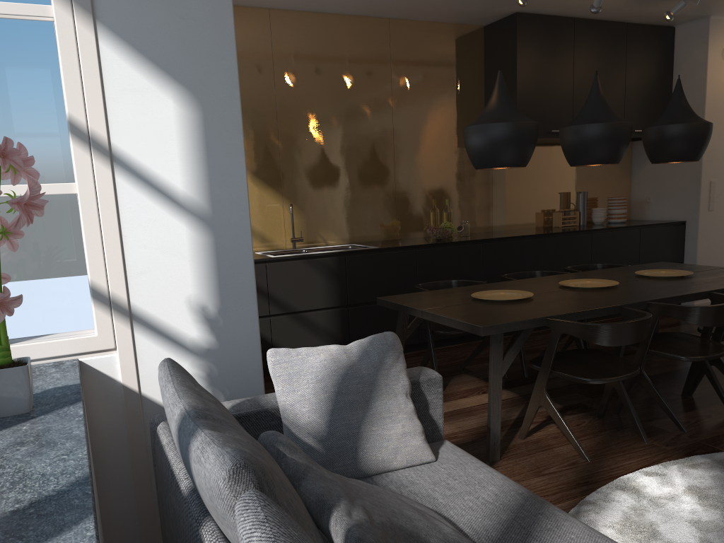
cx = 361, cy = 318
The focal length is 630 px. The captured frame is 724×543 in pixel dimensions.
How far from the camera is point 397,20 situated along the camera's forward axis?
5.43 m

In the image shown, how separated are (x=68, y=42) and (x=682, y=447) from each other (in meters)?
3.14

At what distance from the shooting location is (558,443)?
3.22 metres

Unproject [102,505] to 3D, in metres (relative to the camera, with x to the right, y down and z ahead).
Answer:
(-0.92, 0.66, 2.21)

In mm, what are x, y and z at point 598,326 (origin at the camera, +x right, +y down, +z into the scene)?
(1085, 36, 2869)

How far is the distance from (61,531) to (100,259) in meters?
1.28

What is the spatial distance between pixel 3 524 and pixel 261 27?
4.74 meters

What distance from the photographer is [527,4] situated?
17.1 feet

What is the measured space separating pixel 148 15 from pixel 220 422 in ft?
4.70

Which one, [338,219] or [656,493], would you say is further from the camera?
[338,219]

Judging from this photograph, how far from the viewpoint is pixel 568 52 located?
18.6ft

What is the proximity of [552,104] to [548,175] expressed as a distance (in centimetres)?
87

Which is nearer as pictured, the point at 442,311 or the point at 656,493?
the point at 656,493

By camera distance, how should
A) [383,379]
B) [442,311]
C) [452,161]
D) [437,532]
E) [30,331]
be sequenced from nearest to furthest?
[437,532] → [383,379] → [442,311] → [452,161] → [30,331]

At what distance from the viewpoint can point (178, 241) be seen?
85.9 inches

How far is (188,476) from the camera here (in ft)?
4.86

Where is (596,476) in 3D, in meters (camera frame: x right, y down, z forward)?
(1.06, 0.72, 2.83)

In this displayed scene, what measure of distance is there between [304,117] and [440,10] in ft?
4.79

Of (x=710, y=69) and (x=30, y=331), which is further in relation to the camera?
(x=30, y=331)

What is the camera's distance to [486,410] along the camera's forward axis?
375 centimetres

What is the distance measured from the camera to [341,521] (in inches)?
48.9

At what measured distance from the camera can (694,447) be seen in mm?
3086

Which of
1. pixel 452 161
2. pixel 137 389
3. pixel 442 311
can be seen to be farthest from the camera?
pixel 452 161
